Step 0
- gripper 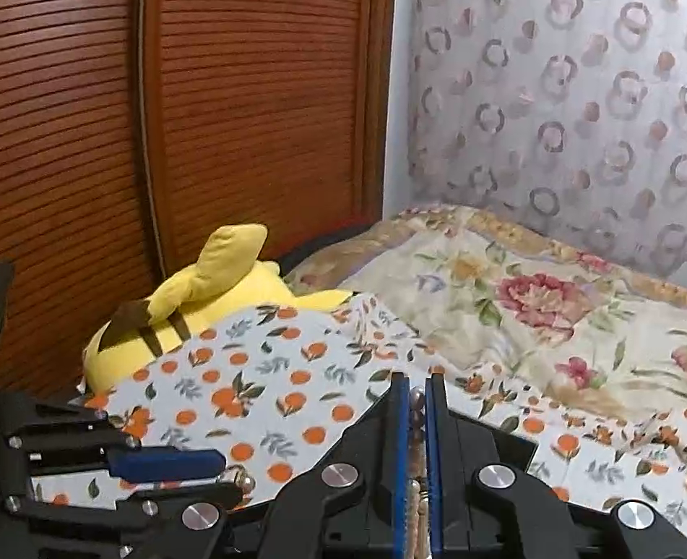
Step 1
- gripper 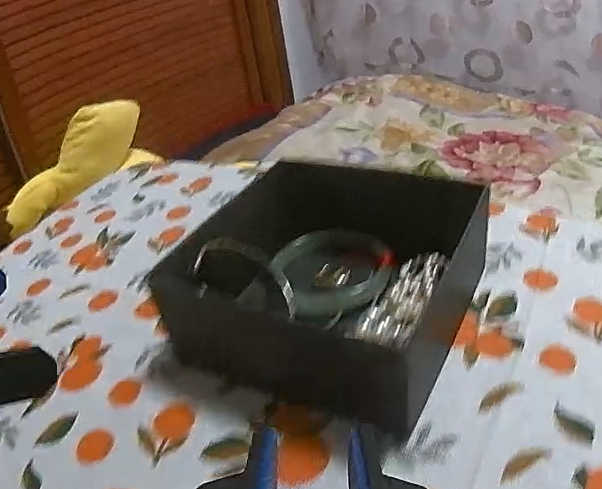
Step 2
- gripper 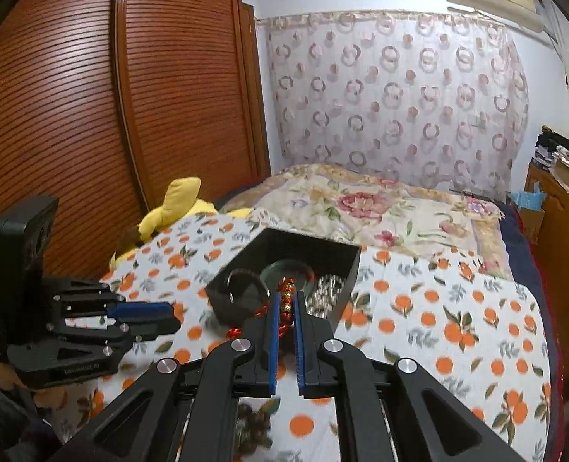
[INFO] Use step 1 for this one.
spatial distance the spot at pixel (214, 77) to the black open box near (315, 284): 108.5cm
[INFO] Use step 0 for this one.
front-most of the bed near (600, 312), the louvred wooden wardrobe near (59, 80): the louvred wooden wardrobe
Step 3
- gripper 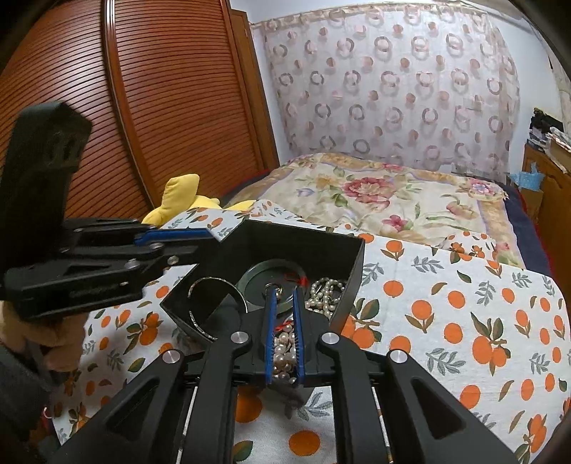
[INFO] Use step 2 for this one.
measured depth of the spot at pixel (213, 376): 6.1cm
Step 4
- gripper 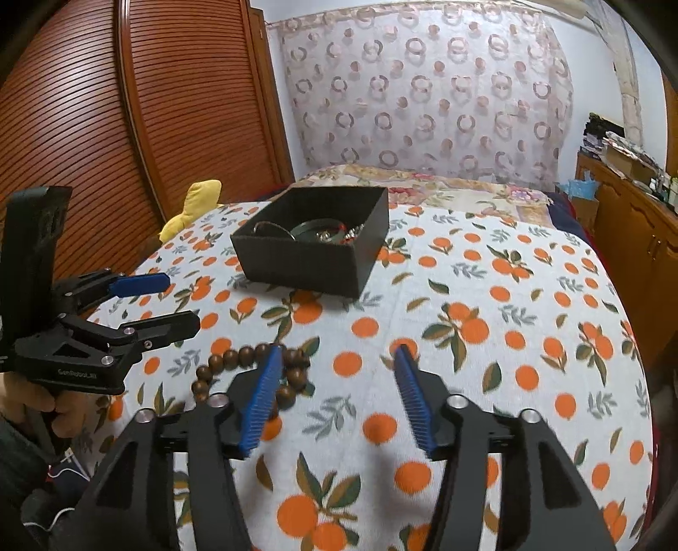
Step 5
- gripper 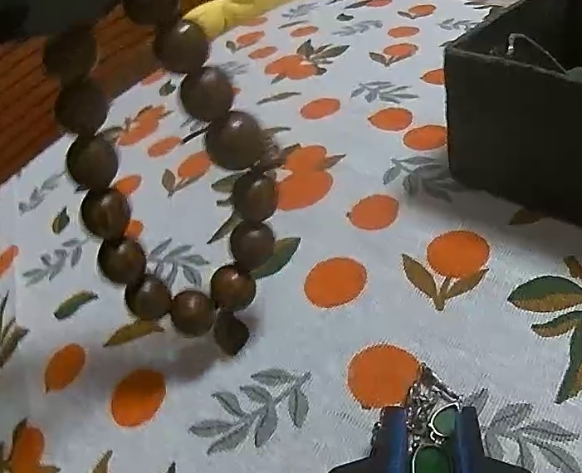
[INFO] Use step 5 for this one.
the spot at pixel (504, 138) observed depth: 16.0cm
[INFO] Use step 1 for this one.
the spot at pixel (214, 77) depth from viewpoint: 125.8cm
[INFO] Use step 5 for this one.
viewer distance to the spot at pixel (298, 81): 29.2cm
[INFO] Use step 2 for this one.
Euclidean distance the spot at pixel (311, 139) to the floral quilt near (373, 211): 134.8cm
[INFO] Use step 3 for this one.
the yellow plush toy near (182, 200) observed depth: 57.7cm
